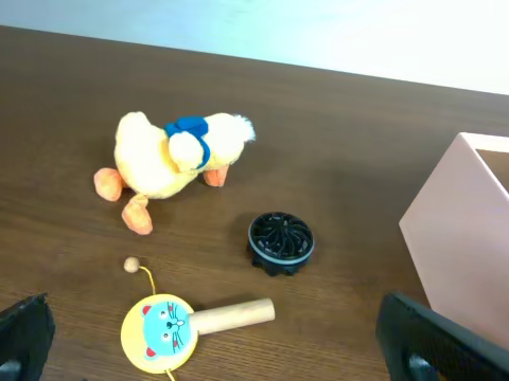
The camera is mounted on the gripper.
Going by the picture from the wrist, should the gripper shift up or shift down to point at the rattle?
Options: down | up
Answer:
down
The yellow plush duck within 360 mm of the fingers' ends?
Options: Yes | No
Answer:
Yes
How far forward is the rattle, measured from the fingertips along where the gripper points?
Options: 157 mm | 51 mm | 89 mm | 29 mm
Answer:
89 mm
Check whether the rattle lies right of the TCP.
Options: Yes | No
Answer:
No
